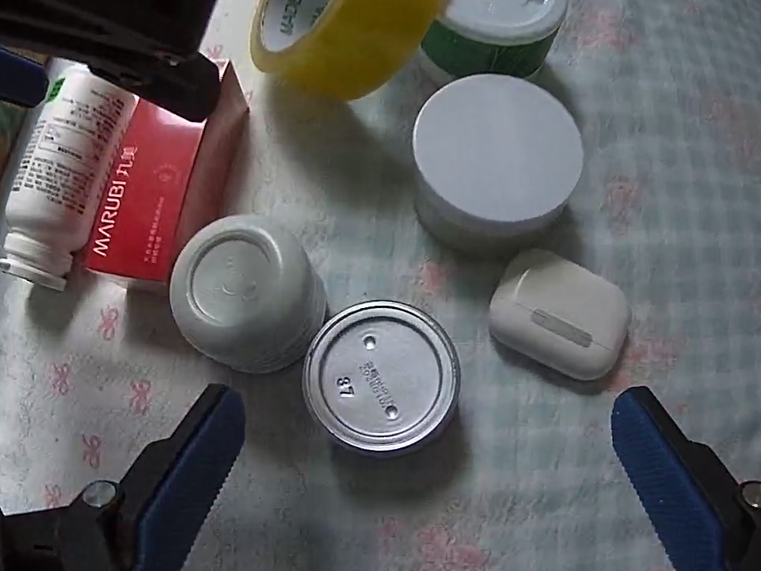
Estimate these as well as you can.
Find the true width of the silver tin. Answer: 53 mm
Could you tell me how far apart the silver tin at pixel (381, 376) and the white earbud case at pixel (559, 325) really are? Answer: 74 mm
From where this photo was taken, how far away is the white earbud case? Answer: 186 mm
Distance of the silver tin from the lens? Answer: 160 mm
